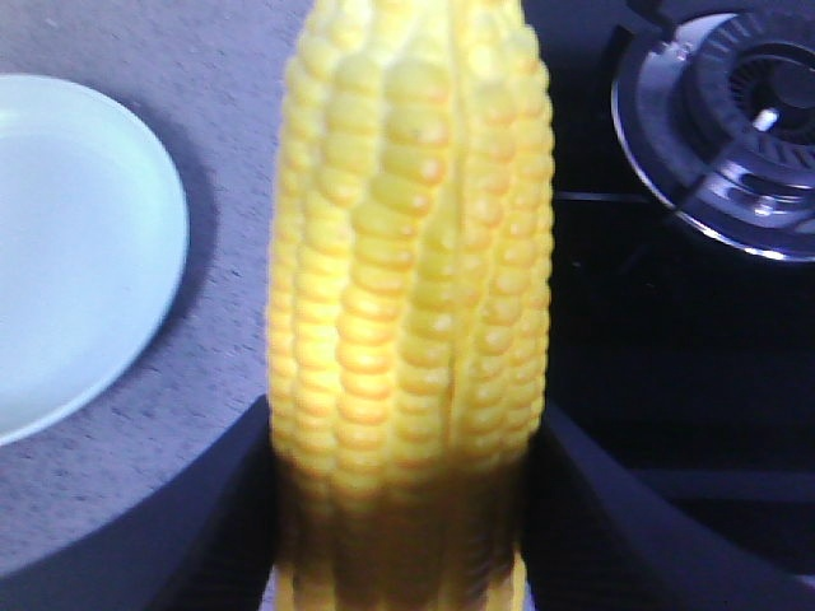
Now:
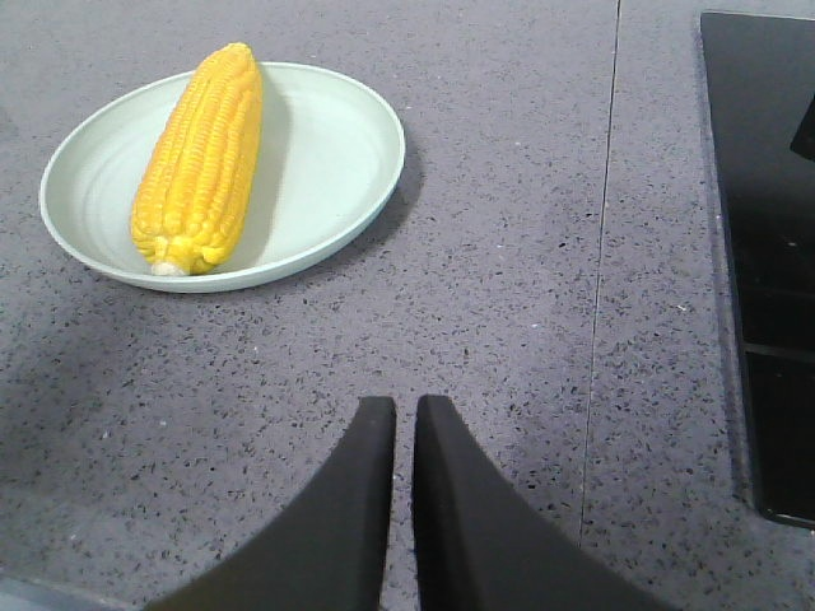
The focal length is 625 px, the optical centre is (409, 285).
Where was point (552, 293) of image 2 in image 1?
hidden
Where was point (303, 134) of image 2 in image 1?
[64, 174]
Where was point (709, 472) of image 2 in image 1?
hidden
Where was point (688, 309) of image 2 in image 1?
hidden
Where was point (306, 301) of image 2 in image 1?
[116, 410]
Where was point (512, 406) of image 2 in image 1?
hidden
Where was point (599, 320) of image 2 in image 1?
hidden
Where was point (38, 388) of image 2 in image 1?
out of view
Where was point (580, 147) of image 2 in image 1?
hidden
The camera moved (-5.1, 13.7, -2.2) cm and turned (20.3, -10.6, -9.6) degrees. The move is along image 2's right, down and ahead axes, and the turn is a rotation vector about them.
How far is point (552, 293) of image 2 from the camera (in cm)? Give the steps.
Same point in image 1: hidden, so can't triangulate
Estimated depth ≈ 30.3 cm
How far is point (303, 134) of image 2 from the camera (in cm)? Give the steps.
Same point in image 1: (64, 174)
Lens distortion: small
Corrected for the turn = (64, 174) rotated by (-20.3, 10.6, 9.6) degrees = (209, 355)
Disparity in y = 355 - 134 = 221 px
Pixels from centre = 355 - 285 = 70 px
Depth = (focal length · move down - pixels from centre · move ahead) / disparity = (625 · 13.7 - 70 · (-2.2)) / 221 = (8562.5 - (-154)) / 221 = 8716.5 / 221 = 39.4 cm
